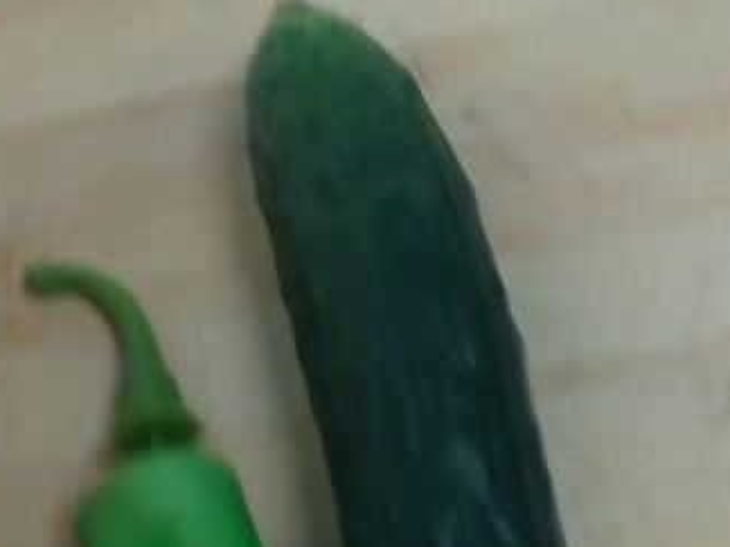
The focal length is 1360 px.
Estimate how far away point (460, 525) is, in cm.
20.3
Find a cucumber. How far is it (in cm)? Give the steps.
Location: (408, 343)
Edges: (324, 442), (528, 396)
Apparent span = √((528 − 324)² + (442 − 396)²) = 209 px
Actual span ≈ 3.3 cm
Distance from the camera = focal length × actual span / apparent span = 1360 × 3.3 / 209 = 21.5 cm
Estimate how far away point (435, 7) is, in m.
0.28
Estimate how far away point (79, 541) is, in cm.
26.0
